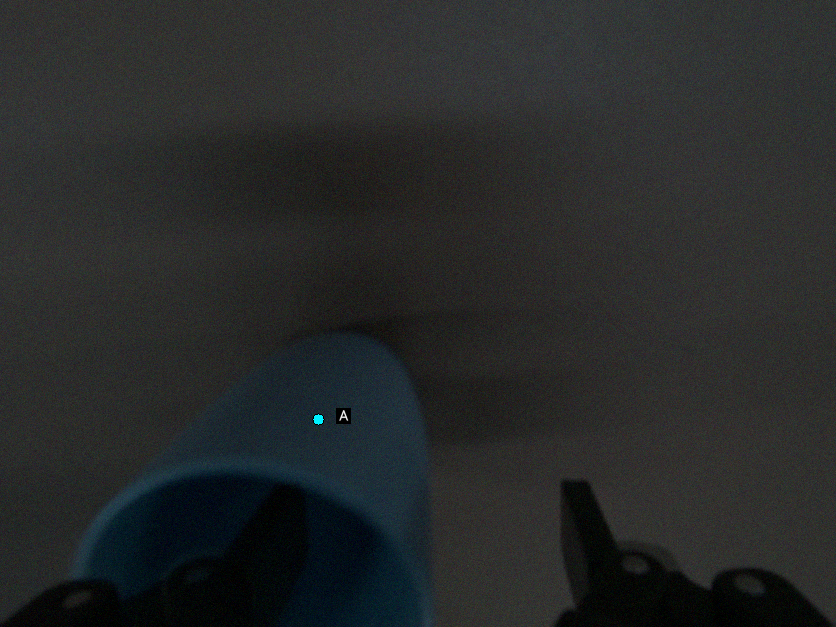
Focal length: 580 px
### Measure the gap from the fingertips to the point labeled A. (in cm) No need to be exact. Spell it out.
five centimetres

